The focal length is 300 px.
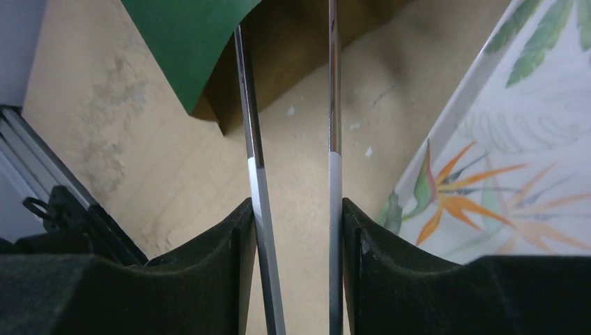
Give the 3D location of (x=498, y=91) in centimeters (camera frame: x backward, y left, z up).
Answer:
(-17.5, -11.7, 4.7)

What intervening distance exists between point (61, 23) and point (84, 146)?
0.17 meters

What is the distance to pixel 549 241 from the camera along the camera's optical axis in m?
0.17

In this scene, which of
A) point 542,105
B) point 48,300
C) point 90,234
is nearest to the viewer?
point 48,300

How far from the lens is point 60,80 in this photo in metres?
0.40

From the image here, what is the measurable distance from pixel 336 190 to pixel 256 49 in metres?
0.17

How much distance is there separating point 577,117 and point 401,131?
0.09 meters

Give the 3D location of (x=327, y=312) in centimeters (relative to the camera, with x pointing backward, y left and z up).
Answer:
(-23.9, -2.1, -11.2)

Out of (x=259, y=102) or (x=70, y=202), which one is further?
(x=70, y=202)

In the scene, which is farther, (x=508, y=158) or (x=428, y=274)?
(x=508, y=158)

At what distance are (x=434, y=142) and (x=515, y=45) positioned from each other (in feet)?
0.23

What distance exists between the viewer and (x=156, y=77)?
31.3cm

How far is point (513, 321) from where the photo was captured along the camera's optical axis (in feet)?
0.10

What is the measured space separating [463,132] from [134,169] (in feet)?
1.07

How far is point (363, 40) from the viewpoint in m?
0.21

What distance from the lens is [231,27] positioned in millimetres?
147

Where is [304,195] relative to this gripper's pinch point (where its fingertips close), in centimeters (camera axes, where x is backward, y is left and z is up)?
(-9.3, -0.4, -0.3)

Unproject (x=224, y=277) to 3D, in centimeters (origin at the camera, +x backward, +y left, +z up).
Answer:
(-7.9, 2.0, -2.8)

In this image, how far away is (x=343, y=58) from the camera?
221 millimetres

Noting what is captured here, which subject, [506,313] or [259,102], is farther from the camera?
[259,102]

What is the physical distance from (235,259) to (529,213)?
0.17m

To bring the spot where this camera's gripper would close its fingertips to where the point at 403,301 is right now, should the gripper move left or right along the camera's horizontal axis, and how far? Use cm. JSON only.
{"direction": "right", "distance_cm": 2.0}

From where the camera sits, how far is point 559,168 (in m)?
0.16

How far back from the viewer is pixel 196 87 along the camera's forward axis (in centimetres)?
17.8

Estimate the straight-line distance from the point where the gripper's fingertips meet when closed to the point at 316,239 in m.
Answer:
0.10

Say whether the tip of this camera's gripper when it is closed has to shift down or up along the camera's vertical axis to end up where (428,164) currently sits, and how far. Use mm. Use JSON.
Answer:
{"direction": "up", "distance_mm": 20}

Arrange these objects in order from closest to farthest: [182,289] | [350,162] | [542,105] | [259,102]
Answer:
[182,289] → [542,105] → [350,162] → [259,102]
